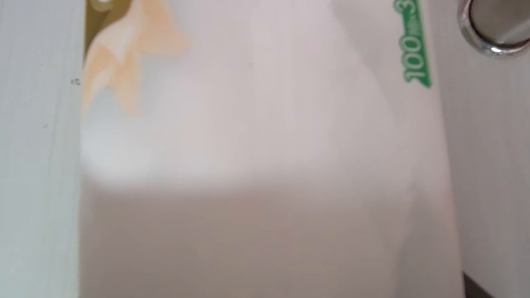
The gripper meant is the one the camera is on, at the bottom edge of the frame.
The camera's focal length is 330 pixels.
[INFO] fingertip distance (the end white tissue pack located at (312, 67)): 0.064 meters
